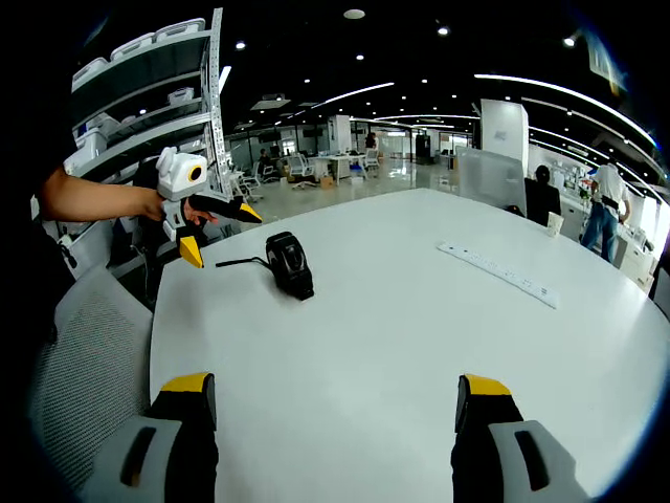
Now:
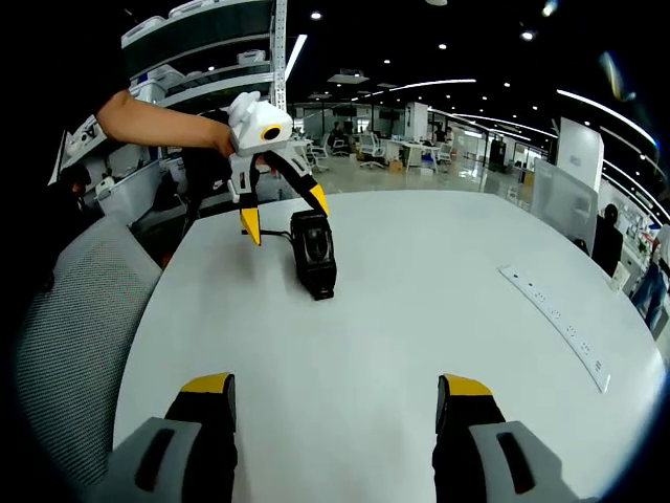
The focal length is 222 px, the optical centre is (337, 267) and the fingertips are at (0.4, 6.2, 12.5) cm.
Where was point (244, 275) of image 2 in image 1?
[230, 299]
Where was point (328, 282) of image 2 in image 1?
[308, 285]
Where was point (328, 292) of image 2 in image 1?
[310, 292]
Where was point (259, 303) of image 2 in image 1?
[254, 315]
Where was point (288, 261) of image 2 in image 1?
[267, 278]
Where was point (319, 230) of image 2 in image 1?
[294, 245]
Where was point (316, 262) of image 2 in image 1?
[295, 271]
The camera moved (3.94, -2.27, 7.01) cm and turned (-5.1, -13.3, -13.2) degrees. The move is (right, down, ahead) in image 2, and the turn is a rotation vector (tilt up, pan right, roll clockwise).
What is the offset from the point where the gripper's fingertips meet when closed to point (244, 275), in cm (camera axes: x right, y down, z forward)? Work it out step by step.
Same point in image 1: (230, 299)
Lens distortion: too large to triangulate
Estimated depth ≈ 30.1 cm
Right of the camera ≈ -13.4 cm
Down from the camera ≈ 1.1 cm
Offset = (right, down, depth) - fingertips = (-13.4, 1.1, 30.1) - (0.4, 6.2, 12.5) = (-13.8, -5.1, 17.6) cm
Is that point where the fingertips would close? no
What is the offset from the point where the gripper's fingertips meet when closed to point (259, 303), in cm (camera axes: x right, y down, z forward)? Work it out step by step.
Same point in image 1: (254, 315)
Lens distortion: small
Corrected for the turn = (254, 315) rotated by (5.1, 13.3, 13.2) degrees = (303, 279)
Parallax in x = 303 - 259 = 44 px
Pixels from centre = 303 - 337 = -34 px
Depth = (focal length · move right - pixels from centre · move ahead) / parallax = (222 · 3.94 - (-34) · 7.01) / 44 = (874.68 - (-238.34)) / 44 = 1113.02 / 44 = 25.3 cm
Right of the camera ≈ -9.3 cm
Down from the camera ≈ 4.3 cm
Offset = (right, down, depth) - fingertips = (-9.3, 4.3, 25.3) - (0.4, 6.2, 12.5) = (-9.7, -1.9, 12.8) cm
Is that point where the fingertips would close? no
